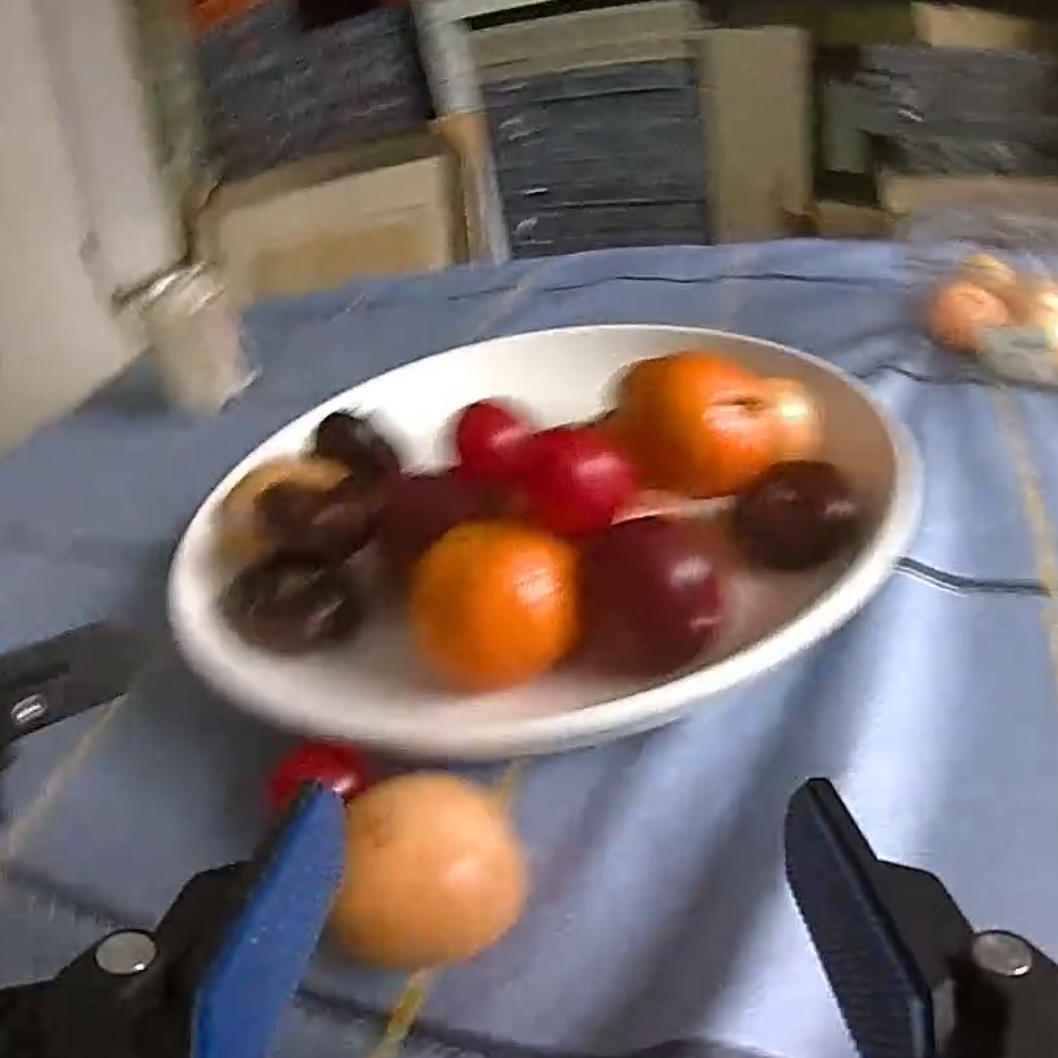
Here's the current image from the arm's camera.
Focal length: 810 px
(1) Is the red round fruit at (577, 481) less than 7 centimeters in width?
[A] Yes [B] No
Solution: [A]
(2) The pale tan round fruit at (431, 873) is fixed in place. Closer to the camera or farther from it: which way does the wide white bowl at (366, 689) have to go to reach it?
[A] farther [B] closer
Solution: [B]
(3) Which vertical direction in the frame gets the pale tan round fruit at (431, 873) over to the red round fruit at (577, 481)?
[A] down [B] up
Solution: [B]
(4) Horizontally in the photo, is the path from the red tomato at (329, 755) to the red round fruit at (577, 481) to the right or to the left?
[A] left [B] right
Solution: [B]
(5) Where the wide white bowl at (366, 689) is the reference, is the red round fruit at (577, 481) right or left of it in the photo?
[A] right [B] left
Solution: [A]
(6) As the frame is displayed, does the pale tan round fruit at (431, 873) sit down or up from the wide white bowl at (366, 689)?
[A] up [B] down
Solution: [B]
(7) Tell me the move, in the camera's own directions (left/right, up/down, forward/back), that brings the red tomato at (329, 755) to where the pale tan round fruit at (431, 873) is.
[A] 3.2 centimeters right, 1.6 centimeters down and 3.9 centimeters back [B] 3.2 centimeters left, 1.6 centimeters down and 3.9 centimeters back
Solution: [A]
